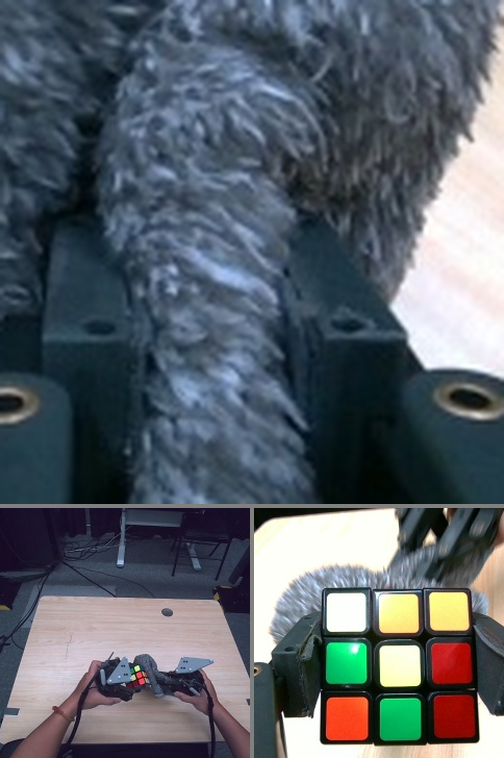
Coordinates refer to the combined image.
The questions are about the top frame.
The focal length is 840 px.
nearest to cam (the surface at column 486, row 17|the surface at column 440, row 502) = the surface at column 440, row 502
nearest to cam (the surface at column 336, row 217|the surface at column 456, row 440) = the surface at column 456, row 440
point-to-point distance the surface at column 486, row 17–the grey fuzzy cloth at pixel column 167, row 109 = 0.039 m
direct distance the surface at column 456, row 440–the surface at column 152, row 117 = 0.043 m
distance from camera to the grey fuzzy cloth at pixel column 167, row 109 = 0.086 m
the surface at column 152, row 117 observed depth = 0.087 m
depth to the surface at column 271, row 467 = 0.076 m
